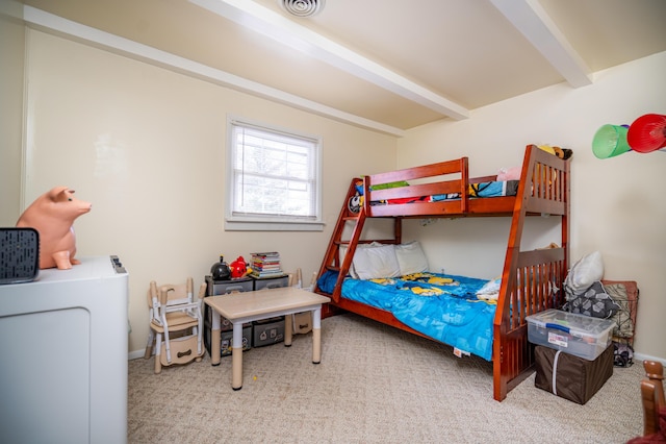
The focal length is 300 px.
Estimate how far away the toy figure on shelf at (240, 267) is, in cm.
283.8
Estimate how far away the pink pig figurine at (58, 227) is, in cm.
115.7
